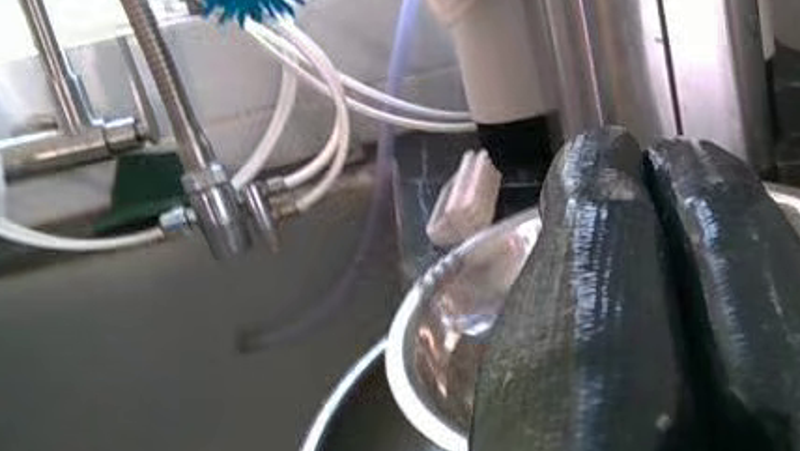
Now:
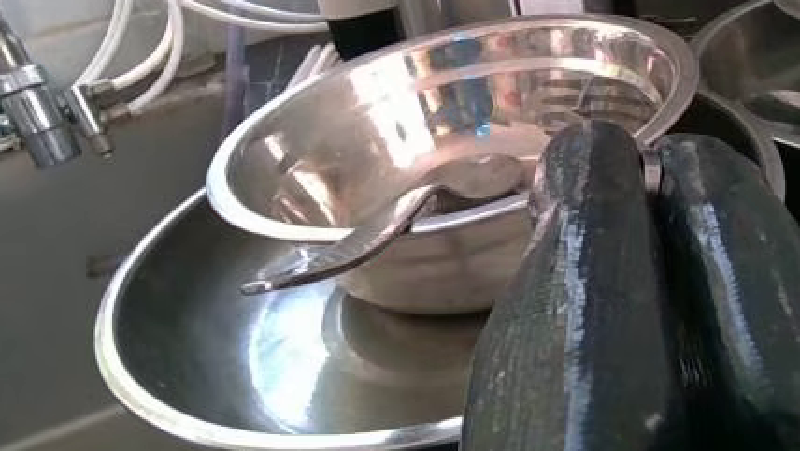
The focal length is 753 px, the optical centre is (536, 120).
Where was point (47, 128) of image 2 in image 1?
[227, 223]
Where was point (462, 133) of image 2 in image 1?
hidden
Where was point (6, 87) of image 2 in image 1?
[196, 185]
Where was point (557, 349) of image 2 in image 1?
on the gripper
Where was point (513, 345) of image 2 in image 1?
on the gripper
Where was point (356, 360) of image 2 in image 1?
out of view
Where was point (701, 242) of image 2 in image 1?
on the gripper
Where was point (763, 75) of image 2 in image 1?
out of view
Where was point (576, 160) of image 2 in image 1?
on the gripper
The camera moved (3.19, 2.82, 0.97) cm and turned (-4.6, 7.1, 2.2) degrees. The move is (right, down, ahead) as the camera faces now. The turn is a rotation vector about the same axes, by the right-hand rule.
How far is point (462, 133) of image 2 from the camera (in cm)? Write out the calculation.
Match in image 1: hidden, so can't triangulate
Depth by eye ≈ 25.1 cm
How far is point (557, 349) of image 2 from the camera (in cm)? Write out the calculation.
Match in image 1: it moves with the camera, so can't triangulate
Depth by eye ≈ 5.9 cm
